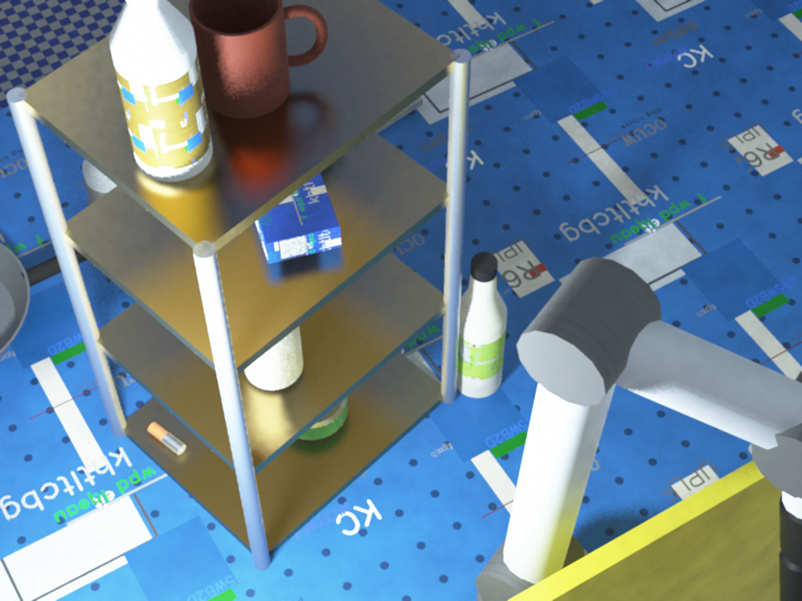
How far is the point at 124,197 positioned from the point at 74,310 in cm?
15.4

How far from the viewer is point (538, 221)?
197.1 cm

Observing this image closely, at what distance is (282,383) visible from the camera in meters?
1.567

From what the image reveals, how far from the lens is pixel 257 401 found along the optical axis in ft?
5.158

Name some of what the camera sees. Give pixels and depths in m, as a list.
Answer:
- battery (167,438): 1.748 m
- mug (249,58): 1.245 m

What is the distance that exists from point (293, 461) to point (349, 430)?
7.7cm

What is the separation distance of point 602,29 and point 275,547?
3.114 feet

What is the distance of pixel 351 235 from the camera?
146.4 centimetres

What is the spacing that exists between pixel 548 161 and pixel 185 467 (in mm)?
663

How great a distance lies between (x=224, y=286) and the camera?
4.685ft

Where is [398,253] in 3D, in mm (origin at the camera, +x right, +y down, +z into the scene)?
(-4, -61, 1941)

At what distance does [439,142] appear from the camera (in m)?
2.055

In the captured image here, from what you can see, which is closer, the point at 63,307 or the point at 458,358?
the point at 458,358

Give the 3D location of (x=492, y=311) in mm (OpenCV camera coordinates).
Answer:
(103, 13, 1685)

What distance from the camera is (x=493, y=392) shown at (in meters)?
1.813

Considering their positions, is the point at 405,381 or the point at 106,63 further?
the point at 405,381

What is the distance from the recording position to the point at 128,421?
177.8 cm

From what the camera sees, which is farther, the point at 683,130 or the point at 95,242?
the point at 683,130
